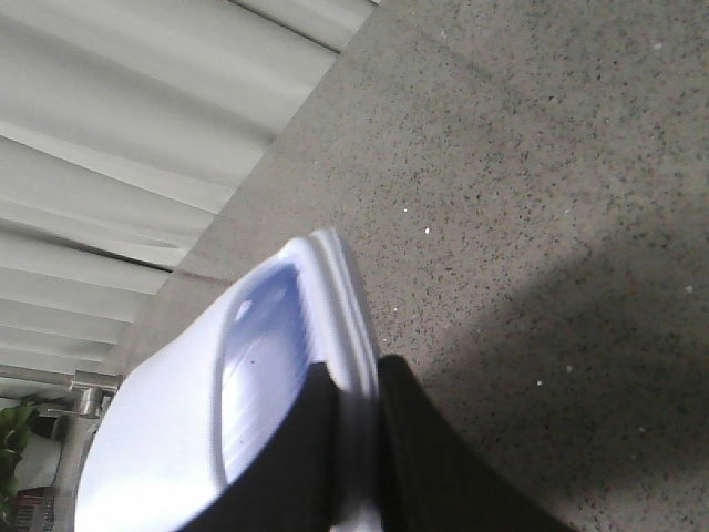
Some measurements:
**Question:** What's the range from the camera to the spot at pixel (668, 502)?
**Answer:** 8.3 in

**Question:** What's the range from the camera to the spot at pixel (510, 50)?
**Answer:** 14.5 in

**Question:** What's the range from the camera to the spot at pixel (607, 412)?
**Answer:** 9.5 in

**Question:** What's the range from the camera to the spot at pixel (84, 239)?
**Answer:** 37.7 in

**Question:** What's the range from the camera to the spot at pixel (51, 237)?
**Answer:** 38.2 in

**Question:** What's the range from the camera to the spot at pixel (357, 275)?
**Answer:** 5.0 in

